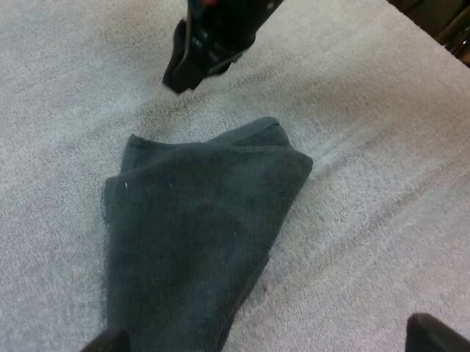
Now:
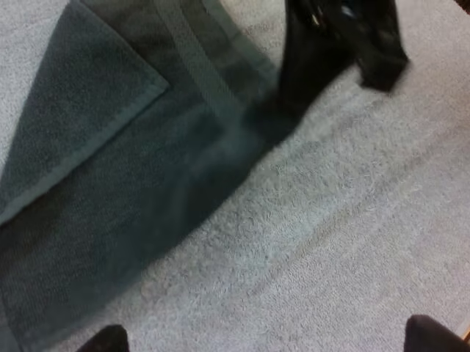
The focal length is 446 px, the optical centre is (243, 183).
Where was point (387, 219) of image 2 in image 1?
[382, 253]
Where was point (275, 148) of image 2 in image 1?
moved
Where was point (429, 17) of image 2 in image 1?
[418, 62]
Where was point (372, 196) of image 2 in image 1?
[367, 230]
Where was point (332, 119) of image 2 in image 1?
[327, 159]
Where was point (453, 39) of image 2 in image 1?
[443, 82]
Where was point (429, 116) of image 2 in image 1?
[421, 155]
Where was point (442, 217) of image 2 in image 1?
[437, 250]
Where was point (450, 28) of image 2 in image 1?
[439, 71]
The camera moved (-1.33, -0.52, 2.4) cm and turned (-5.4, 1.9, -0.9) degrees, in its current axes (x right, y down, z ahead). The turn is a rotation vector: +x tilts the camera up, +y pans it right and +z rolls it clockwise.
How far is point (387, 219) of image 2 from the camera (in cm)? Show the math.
In image 1: (382, 253)
Lens distortion: small
With the camera's turn undone = (382, 253) rotated by (5.4, -1.9, 0.9) degrees = (364, 212)
Disparity in x = 364 - 387 = -23 px
Pixels from centre = 364 - 243 = 121 px
Depth = (focal length * move right - pixels from centre * move ahead) / disparity = (446 * (-1.33) - 121 * 2.4) / (-23) = (-593.18 - 290.4) / (-23) = -883.58 / (-23) = 38.4 cm
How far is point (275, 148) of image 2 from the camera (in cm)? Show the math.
In image 1: it moved, so can't triangulate
Estimated depth ~ 38.4 cm
